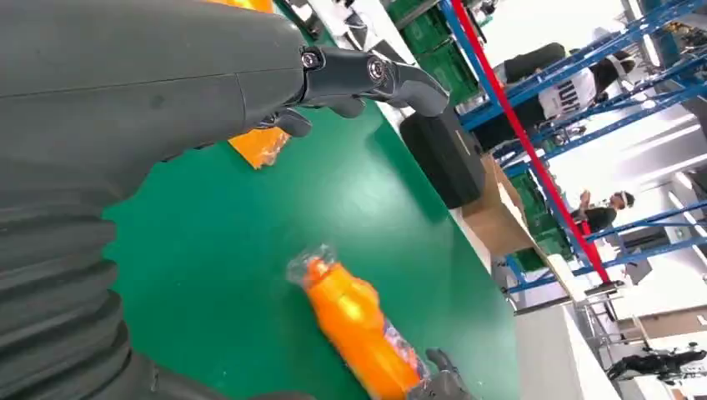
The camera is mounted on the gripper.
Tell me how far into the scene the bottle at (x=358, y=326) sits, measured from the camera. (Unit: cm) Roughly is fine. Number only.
39
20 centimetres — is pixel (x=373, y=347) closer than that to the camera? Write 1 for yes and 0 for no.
0
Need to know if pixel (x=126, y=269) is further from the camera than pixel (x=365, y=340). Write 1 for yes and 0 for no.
0
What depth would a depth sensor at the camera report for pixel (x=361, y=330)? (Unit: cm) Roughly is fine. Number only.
39
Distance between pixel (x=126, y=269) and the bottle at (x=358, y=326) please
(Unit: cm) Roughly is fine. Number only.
23
